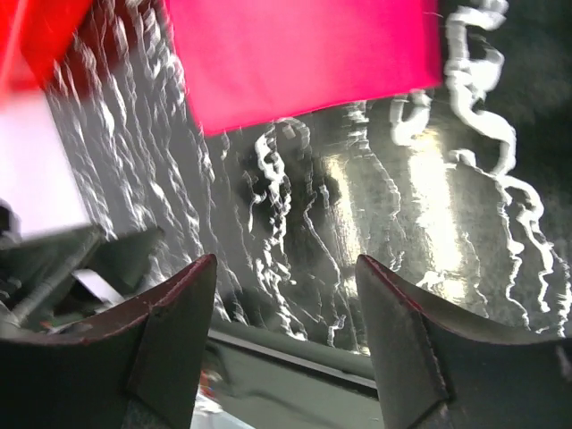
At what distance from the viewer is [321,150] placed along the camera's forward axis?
27.0cm

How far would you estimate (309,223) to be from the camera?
0.984ft

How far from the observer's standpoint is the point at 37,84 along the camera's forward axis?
2.014ft

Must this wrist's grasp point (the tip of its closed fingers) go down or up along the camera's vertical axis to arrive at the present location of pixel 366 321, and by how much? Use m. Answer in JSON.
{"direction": "down", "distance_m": 0.021}

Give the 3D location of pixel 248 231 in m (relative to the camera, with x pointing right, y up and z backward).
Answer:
(-0.041, -0.014, -0.357)

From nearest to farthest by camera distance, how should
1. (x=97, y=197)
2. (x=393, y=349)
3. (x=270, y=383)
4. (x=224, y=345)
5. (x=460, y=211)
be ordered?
(x=393, y=349) < (x=460, y=211) < (x=270, y=383) < (x=224, y=345) < (x=97, y=197)

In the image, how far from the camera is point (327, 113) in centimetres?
25.7

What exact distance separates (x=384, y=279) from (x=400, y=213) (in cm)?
13.8

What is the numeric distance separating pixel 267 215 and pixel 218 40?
0.15 m

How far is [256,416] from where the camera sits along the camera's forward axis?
1.472 ft

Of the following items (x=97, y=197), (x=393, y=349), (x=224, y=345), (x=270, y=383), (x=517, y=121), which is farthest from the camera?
(x=97, y=197)

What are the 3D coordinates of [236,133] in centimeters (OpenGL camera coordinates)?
(-5.0, 7.9, -32.7)

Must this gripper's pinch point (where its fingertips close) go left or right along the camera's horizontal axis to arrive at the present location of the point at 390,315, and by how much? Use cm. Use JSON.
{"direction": "right", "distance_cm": 3.2}

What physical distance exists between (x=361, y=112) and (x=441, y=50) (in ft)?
0.20

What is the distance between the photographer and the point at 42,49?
49.2cm

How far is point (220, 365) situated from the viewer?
47.6cm

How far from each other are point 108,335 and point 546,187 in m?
0.21

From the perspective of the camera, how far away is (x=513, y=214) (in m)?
0.20

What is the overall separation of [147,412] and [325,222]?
22.2 centimetres

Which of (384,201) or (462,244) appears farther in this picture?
(384,201)

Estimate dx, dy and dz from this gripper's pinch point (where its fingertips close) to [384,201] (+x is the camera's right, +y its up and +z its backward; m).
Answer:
(0.069, 0.031, -0.098)

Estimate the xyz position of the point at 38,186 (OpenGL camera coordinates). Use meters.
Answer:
(-0.474, 0.060, -0.654)

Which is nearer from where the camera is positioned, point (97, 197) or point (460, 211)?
point (460, 211)

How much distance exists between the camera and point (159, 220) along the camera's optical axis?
47.8 cm

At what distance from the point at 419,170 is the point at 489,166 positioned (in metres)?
0.04

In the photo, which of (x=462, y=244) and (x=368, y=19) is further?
(x=462, y=244)

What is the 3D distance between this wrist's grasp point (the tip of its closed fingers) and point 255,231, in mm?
204
